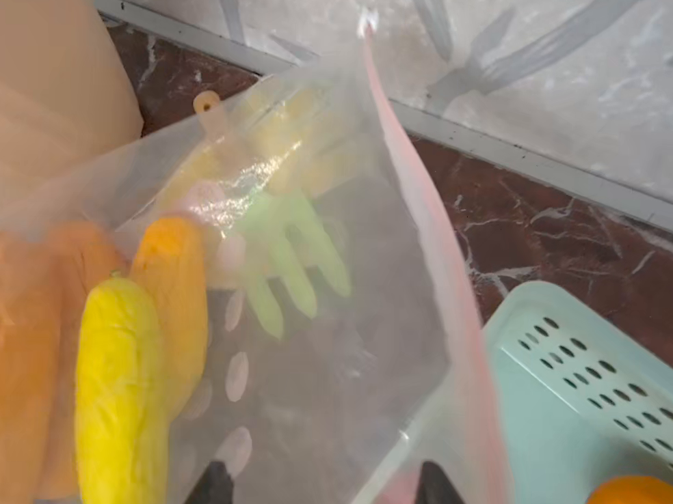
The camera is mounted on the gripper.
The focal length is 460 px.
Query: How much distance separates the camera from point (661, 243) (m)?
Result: 0.317 meters
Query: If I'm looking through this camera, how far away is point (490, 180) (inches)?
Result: 13.7 inches
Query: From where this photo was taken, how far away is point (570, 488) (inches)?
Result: 10.7 inches
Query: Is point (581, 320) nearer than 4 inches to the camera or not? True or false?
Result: false
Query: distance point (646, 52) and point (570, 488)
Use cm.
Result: 23.6 centimeters
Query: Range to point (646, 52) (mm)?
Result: 266 millimeters
